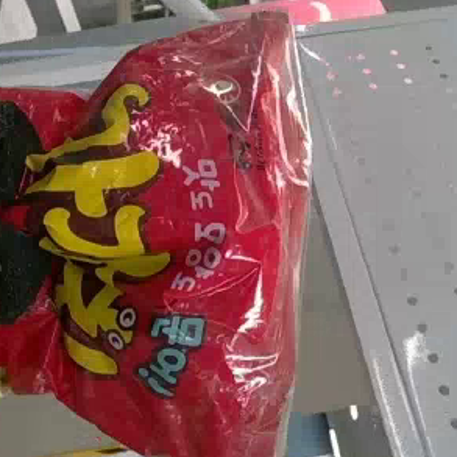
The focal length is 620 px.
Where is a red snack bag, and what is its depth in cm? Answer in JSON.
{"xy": [169, 189], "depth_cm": 16.6}
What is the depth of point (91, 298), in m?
0.18
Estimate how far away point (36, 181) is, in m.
0.16
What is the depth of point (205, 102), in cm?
18.1
